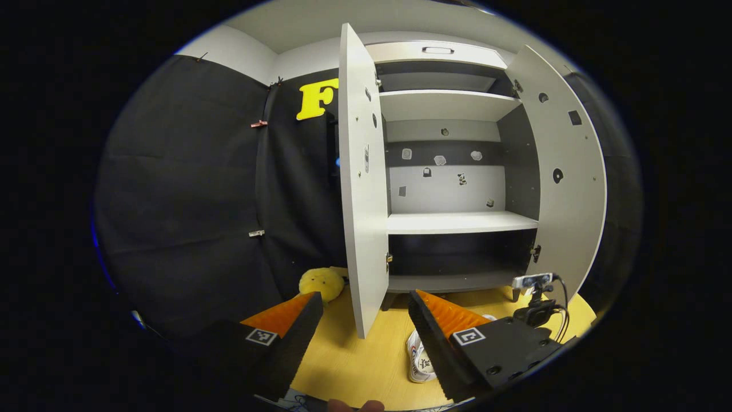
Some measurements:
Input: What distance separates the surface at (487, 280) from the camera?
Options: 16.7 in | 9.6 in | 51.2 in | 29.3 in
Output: 16.7 in
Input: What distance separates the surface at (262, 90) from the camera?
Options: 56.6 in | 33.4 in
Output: 33.4 in
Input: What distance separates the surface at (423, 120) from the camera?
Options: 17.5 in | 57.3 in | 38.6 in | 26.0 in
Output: 26.0 in
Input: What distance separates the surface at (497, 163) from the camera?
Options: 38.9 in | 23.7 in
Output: 23.7 in
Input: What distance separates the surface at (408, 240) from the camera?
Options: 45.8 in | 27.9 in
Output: 27.9 in
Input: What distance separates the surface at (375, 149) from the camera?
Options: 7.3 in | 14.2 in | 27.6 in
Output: 14.2 in
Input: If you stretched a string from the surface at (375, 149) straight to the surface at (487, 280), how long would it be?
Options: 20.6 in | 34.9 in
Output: 20.6 in
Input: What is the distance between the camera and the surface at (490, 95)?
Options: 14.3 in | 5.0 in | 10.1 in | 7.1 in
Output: 14.3 in
